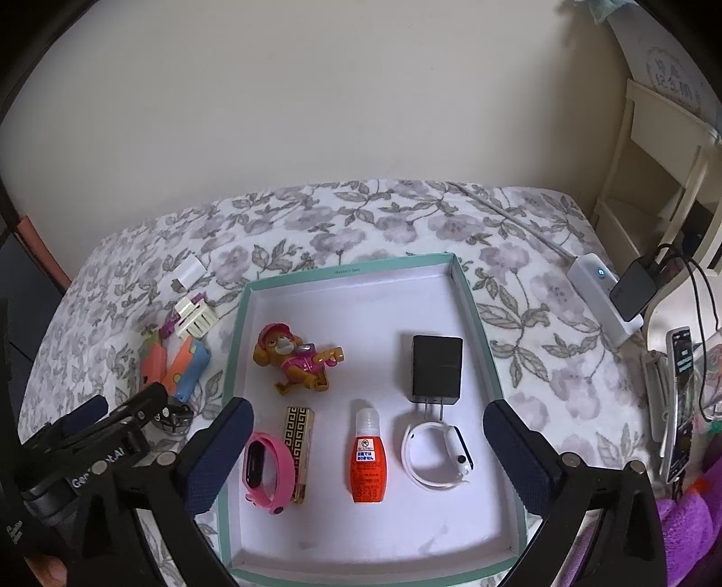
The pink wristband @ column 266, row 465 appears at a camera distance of 20.4cm.
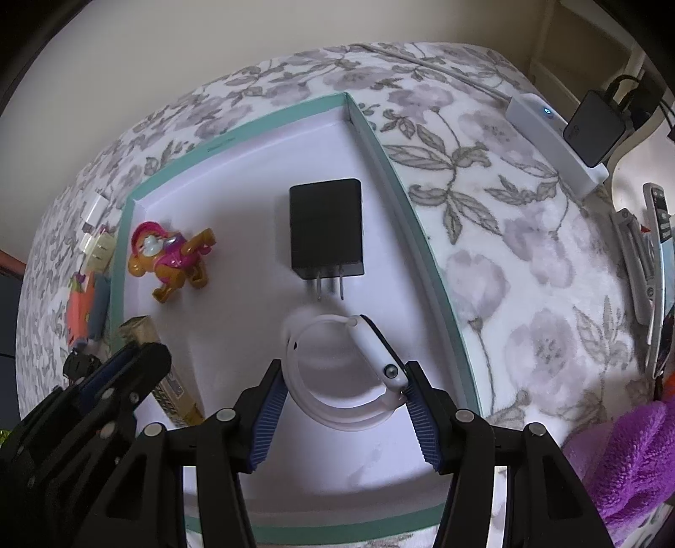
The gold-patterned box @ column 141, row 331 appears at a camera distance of 10.7cm.
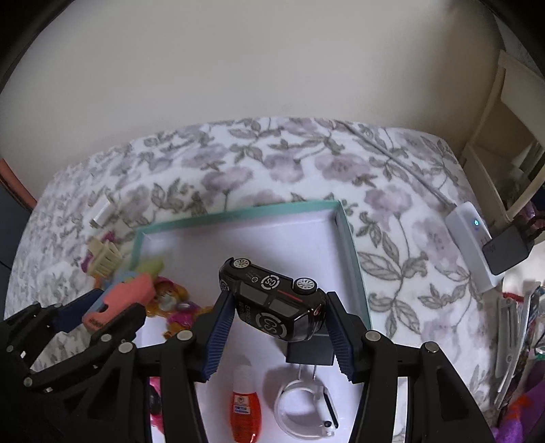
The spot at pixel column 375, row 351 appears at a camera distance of 6.3cm.
